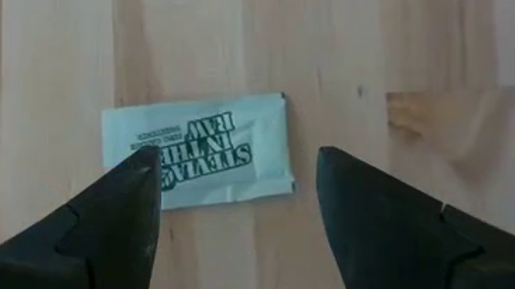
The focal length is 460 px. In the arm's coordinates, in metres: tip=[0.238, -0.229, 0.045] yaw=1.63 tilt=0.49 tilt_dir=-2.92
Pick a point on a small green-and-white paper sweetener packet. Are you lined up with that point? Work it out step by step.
Small green-and-white paper sweetener packet: pixel (218, 138)
Going straight down, the gripper lands at: (240, 162)
Offset right in the picture ≈ -0.008 m
Offset up in the picture ≈ 0.007 m
Picture right, in the arm's axes = (cos(yaw), sin(yaw)) = (cos(1.63), sin(1.63)) = (-0.059, 0.998)
Picture up, in the arm's axes = (-sin(yaw), cos(yaw)) = (-0.998, -0.059)
Move = offset right * picture right + offset up * picture up = -0.008 * (-0.059, 0.998) + 0.007 * (-0.998, -0.059) = (-0.007, -0.008) m
Goal = tip + move = (0.238, -0.229) + (-0.007, -0.008) = (0.231, -0.237) m
Length of the move = sqrt((-0.007)^2 + (-0.008)^2) = 0.011 m
Lined up (within 0.02 m)? 0.011 < 0.02, so yes
